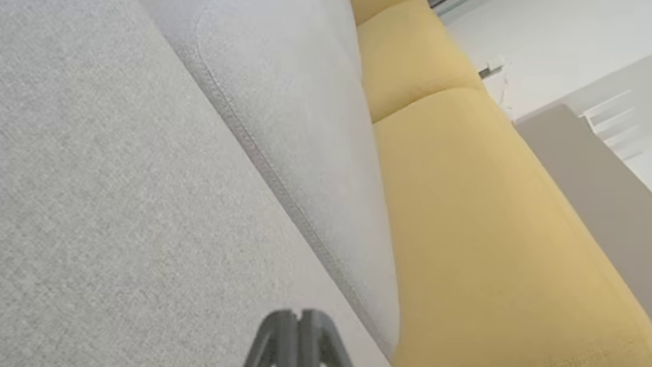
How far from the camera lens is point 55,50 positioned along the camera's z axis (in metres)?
0.292

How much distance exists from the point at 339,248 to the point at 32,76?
20.79 inches

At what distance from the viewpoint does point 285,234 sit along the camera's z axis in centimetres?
48.0

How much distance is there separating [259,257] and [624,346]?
2.065 ft

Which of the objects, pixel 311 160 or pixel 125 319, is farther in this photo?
pixel 311 160

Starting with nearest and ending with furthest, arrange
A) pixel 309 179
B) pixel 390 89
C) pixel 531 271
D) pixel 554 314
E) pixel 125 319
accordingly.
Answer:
pixel 125 319 < pixel 309 179 < pixel 554 314 < pixel 531 271 < pixel 390 89

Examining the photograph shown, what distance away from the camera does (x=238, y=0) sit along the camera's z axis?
2.772 ft

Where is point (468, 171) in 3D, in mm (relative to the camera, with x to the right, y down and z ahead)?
(307, -23, 1295)

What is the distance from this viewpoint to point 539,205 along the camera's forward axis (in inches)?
43.52

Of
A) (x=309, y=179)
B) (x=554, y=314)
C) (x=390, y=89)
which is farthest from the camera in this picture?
(x=390, y=89)

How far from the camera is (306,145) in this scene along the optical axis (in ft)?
2.481

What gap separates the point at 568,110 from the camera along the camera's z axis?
1970mm

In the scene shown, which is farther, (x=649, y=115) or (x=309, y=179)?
(x=649, y=115)

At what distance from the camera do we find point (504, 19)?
2.921 m

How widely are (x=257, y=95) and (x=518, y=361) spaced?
0.509 meters

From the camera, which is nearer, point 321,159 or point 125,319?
point 125,319

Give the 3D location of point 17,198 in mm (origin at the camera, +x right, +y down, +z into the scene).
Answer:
(-118, 5, 217)

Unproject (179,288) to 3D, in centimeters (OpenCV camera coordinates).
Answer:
(-7.3, 5.2, 28.2)

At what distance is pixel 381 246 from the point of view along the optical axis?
939mm

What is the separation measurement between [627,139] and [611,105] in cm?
14.5

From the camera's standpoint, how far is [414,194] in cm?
131.1

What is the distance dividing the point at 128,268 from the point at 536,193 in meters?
1.021

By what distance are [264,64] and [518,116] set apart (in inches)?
58.76
